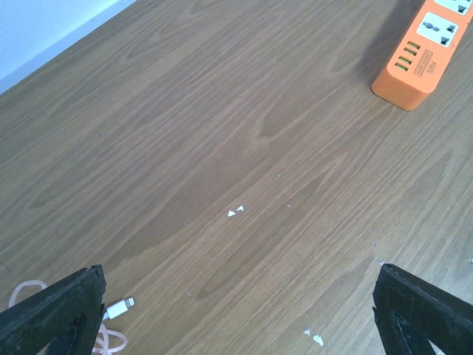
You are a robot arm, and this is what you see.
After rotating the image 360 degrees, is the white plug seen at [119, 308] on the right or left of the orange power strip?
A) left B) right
A
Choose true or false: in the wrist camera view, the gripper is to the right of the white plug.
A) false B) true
B
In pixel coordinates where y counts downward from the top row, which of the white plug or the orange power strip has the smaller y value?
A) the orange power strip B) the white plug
A
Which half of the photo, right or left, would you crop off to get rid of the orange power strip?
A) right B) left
A
